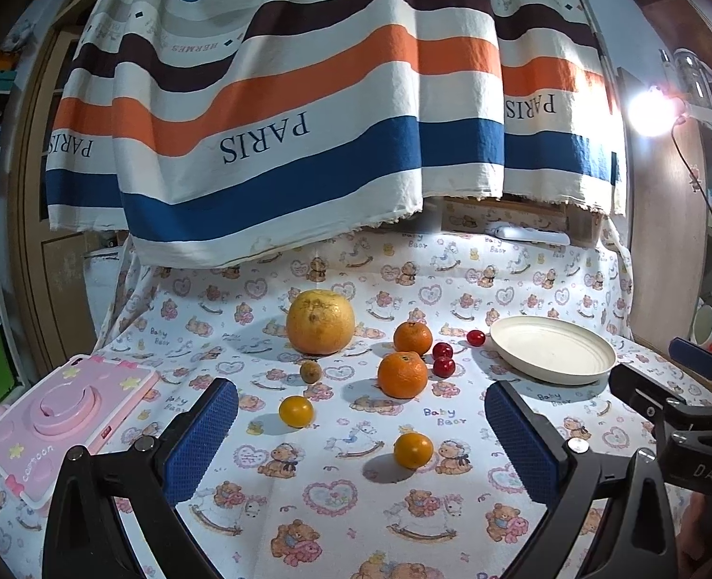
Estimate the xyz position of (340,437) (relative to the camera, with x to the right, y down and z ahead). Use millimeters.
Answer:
(-14, 123, 221)

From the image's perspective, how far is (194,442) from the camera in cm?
6.9

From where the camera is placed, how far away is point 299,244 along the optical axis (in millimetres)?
353

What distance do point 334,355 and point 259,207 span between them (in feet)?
0.693

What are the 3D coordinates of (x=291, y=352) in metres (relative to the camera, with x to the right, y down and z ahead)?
(-0.084, 0.082, 0.369)

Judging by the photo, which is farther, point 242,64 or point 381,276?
point 381,276

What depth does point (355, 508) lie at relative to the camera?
0.151 metres

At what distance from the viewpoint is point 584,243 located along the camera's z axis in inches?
17.39

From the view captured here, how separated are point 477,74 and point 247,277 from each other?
45.2 cm

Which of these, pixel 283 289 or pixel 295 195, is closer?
pixel 295 195

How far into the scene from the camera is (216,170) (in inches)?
12.99

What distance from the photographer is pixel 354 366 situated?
1.110 feet

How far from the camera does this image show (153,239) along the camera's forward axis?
31.1 cm

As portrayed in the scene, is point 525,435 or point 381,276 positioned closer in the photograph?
point 525,435

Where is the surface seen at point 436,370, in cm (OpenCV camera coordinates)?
(9.1, 9.1, 31.2)

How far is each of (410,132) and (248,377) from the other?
0.329 m

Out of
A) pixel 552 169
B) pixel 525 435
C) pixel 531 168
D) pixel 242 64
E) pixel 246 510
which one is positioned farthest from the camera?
pixel 531 168

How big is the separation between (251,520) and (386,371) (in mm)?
181

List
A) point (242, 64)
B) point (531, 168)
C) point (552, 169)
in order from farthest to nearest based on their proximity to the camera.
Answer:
point (531, 168)
point (552, 169)
point (242, 64)

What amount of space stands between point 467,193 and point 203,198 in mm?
352

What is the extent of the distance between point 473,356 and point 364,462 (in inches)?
8.75

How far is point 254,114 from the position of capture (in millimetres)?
322

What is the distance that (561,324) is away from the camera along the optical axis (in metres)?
0.392
